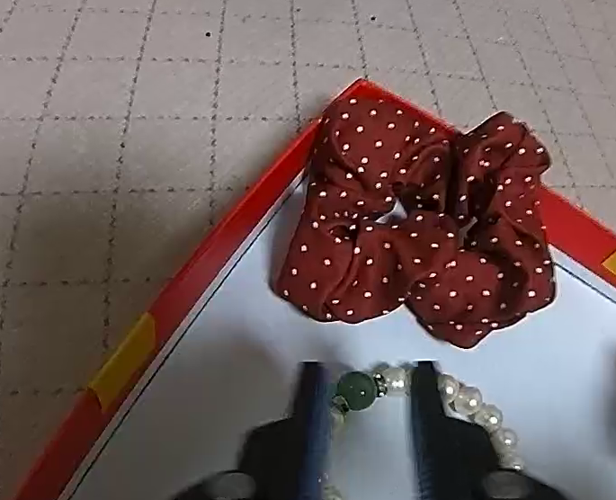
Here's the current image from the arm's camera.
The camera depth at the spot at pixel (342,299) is 0.162 m.
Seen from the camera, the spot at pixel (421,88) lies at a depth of 0.254 m.
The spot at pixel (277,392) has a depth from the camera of 0.157 m.
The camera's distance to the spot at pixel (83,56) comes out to 0.213 m.
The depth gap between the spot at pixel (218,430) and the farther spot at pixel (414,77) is 0.110 m.
